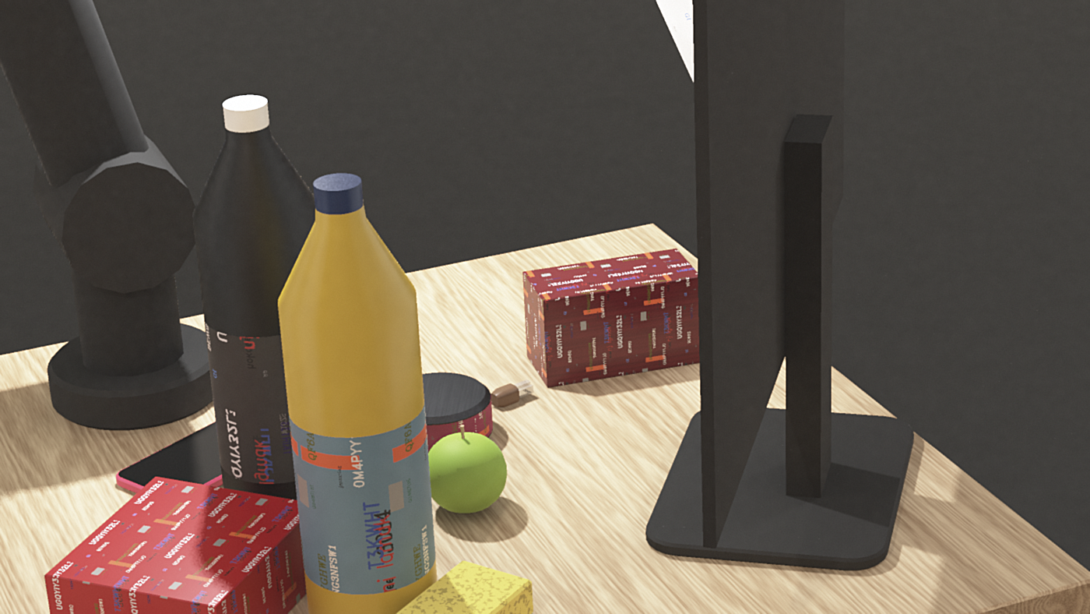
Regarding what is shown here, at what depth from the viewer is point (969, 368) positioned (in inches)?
143.78

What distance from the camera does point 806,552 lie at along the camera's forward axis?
1.641 meters

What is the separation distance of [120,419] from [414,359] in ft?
1.422

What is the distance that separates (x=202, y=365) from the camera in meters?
1.900

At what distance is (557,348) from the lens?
1901mm

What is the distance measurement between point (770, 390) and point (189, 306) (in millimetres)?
2493

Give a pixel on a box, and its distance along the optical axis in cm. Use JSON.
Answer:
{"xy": [185, 555], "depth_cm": 158.0}

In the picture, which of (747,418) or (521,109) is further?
(521,109)

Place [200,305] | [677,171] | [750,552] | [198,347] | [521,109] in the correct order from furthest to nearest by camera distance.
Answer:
[521,109], [677,171], [200,305], [198,347], [750,552]

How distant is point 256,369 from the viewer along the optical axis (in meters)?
1.665

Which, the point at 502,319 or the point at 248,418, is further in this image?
the point at 502,319

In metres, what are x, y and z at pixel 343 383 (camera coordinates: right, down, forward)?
(-0.126, 0.048, 1.495)

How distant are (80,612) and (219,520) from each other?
114 mm

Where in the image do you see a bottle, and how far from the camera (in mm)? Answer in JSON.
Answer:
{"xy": [244, 291], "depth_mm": 1641}

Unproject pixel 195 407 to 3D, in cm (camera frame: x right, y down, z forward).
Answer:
(-27.7, 7.9, 189.3)

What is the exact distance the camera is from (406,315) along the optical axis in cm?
150.1

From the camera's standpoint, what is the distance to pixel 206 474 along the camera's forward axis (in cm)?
178.8

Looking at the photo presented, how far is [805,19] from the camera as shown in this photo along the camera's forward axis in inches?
65.97

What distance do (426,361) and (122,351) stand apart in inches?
9.90
